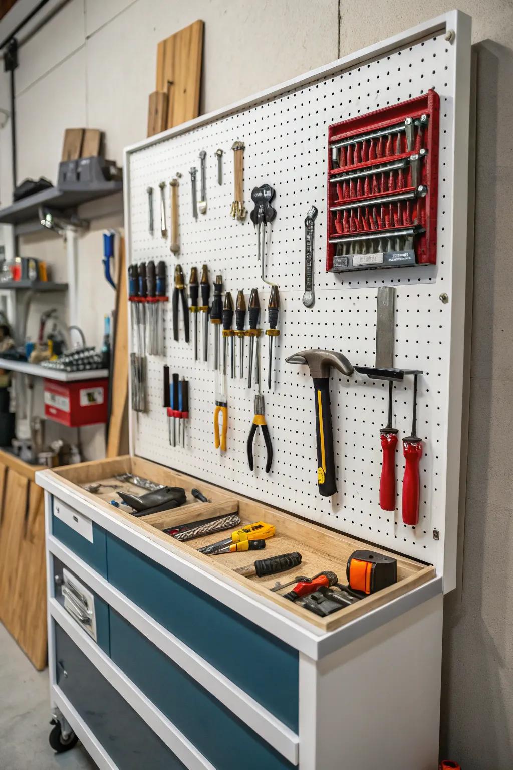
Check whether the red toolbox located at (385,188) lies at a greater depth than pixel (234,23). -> no
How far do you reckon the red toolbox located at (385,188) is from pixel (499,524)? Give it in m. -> 0.70
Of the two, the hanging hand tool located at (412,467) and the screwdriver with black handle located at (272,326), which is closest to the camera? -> hanging hand tool
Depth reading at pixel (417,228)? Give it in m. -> 1.56
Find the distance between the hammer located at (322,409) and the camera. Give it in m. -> 1.76
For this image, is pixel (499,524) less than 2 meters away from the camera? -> yes
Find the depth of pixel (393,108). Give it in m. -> 1.59
